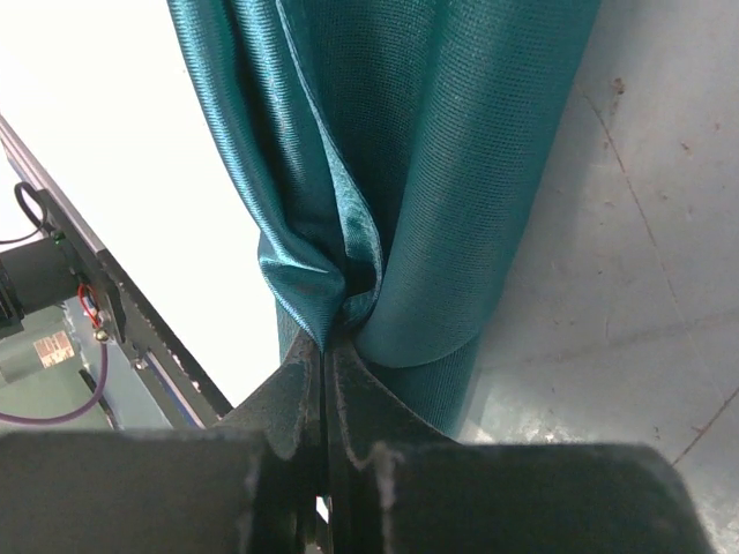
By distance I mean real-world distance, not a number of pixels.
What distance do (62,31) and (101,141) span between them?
0.06 meters

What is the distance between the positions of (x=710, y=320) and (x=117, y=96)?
25.3 centimetres

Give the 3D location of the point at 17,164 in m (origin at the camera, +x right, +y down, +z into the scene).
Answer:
(-0.440, -0.141, 0.584)

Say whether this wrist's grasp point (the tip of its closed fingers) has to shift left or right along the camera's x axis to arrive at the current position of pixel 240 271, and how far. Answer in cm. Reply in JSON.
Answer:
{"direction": "left", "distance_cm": 4.0}

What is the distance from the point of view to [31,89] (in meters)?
0.37

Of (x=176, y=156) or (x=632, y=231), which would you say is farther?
(x=176, y=156)

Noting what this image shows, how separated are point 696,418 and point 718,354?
0.01m

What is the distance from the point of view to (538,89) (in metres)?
0.08

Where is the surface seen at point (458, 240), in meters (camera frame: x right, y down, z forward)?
(0.016, -0.007, 0.092)

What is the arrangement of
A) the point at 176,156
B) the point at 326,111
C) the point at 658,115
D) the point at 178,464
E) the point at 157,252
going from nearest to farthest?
the point at 178,464 < the point at 658,115 < the point at 326,111 < the point at 176,156 < the point at 157,252

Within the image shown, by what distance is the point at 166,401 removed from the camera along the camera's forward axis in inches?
16.15

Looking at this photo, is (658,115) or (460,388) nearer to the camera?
(658,115)

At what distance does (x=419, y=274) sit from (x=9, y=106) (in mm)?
569

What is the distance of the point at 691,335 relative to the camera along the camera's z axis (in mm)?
83

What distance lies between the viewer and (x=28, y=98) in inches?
15.54

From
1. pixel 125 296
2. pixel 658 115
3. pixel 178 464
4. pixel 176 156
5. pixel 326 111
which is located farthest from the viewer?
pixel 125 296

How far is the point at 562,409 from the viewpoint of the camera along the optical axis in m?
0.11

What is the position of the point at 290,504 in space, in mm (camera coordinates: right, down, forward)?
(-8, 23, 49)

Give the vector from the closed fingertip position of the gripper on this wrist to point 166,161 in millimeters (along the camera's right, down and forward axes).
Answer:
(-78, -70, 70)

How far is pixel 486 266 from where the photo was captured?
3.77 inches

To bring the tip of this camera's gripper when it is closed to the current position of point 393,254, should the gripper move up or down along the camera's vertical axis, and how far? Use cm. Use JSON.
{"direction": "up", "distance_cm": 2.2}

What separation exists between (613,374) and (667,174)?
39mm

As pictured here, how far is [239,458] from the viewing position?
1.24 inches

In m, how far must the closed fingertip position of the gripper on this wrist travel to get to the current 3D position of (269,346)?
0.07

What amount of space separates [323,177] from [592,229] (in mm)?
59

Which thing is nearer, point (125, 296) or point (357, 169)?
point (357, 169)

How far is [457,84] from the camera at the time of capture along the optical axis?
0.08m
